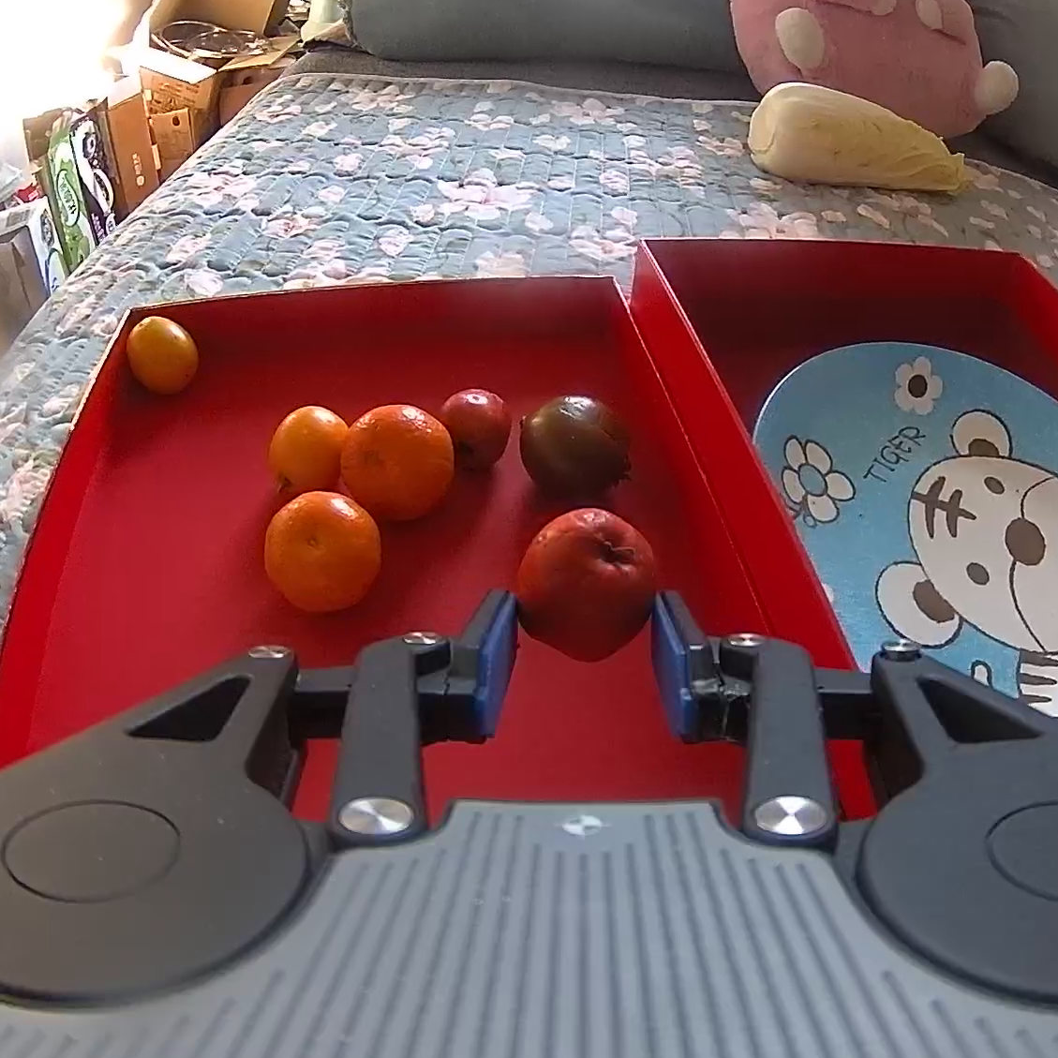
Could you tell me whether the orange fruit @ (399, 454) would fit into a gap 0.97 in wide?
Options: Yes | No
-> No
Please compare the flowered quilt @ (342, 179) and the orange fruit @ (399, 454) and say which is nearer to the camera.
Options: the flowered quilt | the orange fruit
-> the orange fruit
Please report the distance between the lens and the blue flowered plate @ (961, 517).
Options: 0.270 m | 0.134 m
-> 0.270 m
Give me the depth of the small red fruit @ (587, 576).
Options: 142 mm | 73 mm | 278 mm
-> 142 mm
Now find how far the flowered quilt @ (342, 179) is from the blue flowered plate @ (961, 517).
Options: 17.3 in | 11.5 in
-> 17.3 in
